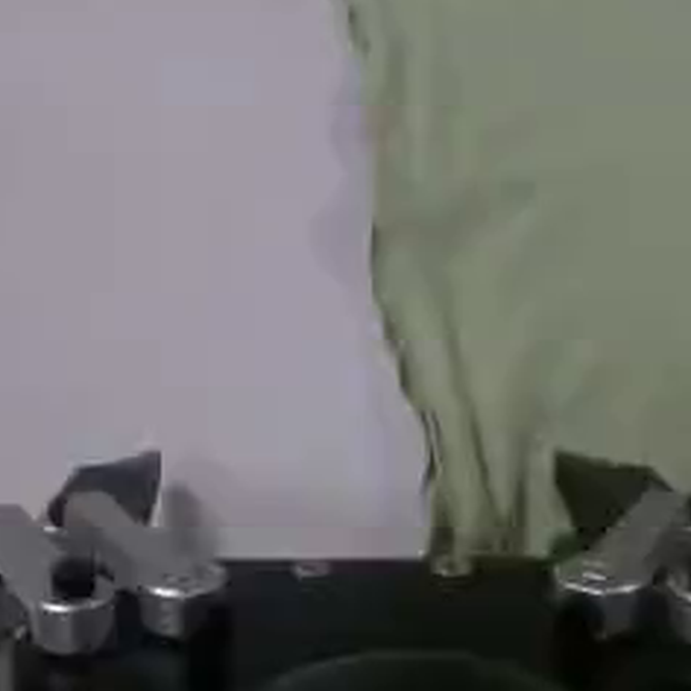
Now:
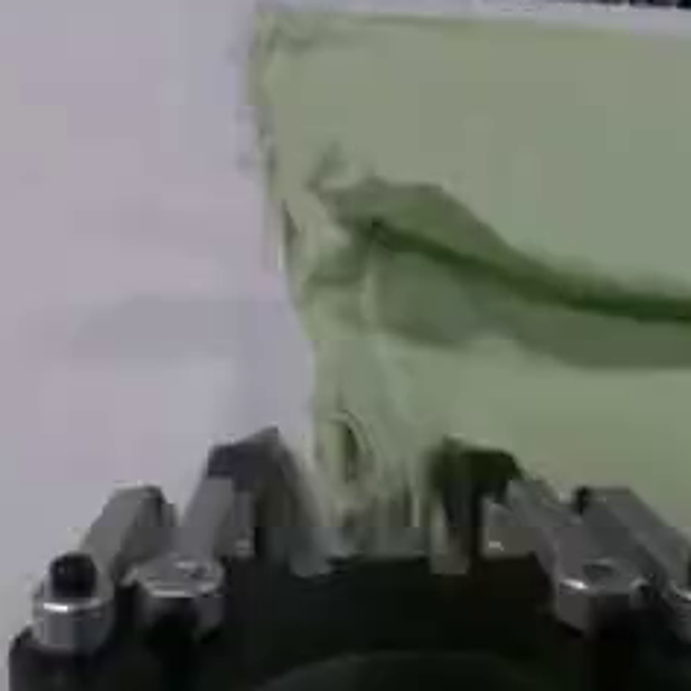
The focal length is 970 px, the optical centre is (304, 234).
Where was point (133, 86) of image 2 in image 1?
out of view
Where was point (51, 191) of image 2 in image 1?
[182, 7]
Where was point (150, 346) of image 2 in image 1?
[265, 93]
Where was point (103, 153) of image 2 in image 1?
out of view
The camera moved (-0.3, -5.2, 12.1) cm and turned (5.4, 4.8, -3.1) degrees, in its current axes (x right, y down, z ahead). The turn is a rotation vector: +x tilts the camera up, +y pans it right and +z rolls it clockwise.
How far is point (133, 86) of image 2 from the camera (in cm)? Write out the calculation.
Match in image 1: out of view, so can't triangulate
Estimated depth ≈ 40.6 cm
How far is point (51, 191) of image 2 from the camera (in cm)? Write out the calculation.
Match in image 1: (182, 7)
Lens distortion: small
Without the rotation = (182, 7) rotated by (-5.4, -4.8, 3.1) degrees = (111, 91)
Parallax in y = 91 − 191 = -100 px
Pixels from centre = 91 − 234 = -143 px
Depth = (focal length × move down − pixels from centre × move ahead) ÷ parallax = (970 × (-5.2) − (-143) × 12.1) ÷ (-100) = (-5044 − (-1730.3)) ÷ (-100) = -3313.7 ÷ (-100) = 33.1 cm
